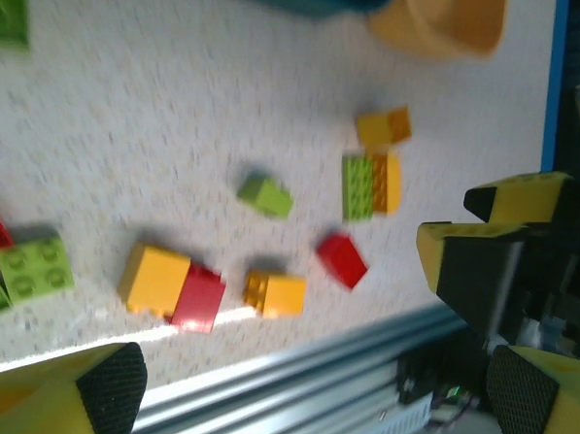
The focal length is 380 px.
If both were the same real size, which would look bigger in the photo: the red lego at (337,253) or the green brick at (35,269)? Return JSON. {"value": "the green brick"}
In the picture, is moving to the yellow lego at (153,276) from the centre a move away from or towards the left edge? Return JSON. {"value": "towards"}
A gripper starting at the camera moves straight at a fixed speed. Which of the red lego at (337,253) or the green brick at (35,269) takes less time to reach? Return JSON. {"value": "the green brick"}
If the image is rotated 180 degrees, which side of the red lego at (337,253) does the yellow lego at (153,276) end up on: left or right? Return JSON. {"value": "right"}
